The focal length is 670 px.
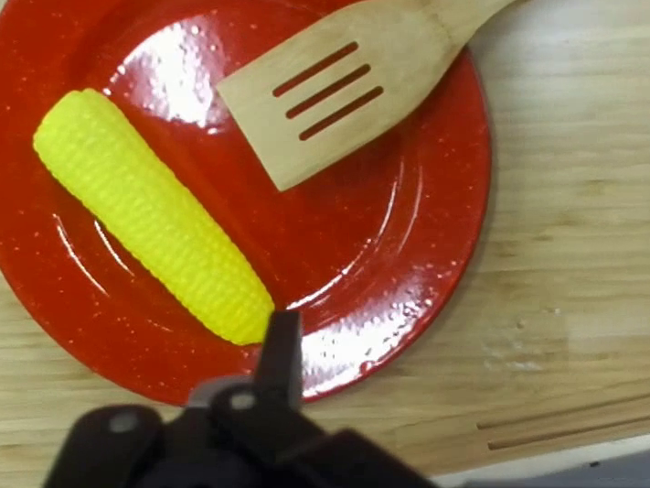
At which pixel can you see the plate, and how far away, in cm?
(432, 224), 33.6 cm

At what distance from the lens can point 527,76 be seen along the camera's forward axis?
0.338 metres

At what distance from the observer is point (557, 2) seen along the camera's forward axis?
1.088ft

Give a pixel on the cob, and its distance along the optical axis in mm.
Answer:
(153, 220), 317 mm

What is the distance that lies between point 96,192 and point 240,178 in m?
0.071

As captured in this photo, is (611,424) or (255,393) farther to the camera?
(611,424)

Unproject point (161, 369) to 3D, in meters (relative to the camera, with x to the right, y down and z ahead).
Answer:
(-0.084, 0.065, 0.352)

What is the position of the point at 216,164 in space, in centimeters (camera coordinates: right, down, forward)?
(-5.6, -4.1, 35.0)

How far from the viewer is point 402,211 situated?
34.3 cm

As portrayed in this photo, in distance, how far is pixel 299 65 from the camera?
12.30 inches

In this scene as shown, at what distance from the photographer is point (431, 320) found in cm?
33.9

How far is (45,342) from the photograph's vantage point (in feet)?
1.216

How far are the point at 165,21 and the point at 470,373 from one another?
0.789 feet

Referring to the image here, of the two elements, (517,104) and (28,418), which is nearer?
(517,104)

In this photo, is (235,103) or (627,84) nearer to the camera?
(235,103)

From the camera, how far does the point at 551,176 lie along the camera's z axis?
34.4 centimetres

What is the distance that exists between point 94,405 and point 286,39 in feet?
0.725

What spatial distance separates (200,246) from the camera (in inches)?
12.70

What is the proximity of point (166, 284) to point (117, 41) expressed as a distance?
0.124 metres
